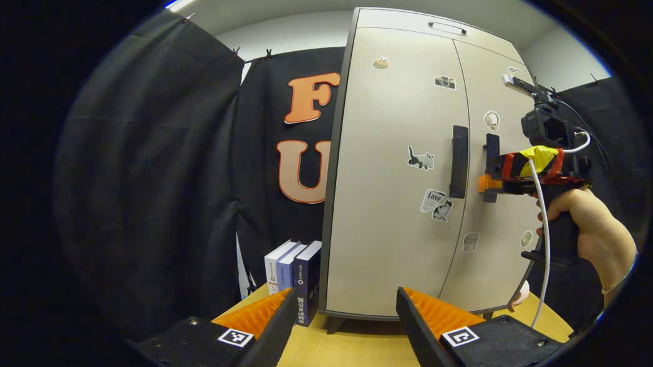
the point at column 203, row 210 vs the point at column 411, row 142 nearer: the point at column 411, row 142
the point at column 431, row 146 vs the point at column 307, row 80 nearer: the point at column 431, row 146
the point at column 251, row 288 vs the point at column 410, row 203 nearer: the point at column 410, row 203
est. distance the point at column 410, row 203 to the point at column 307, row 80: 90 cm
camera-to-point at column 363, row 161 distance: 36 cm
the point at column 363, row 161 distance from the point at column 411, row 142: 10 cm
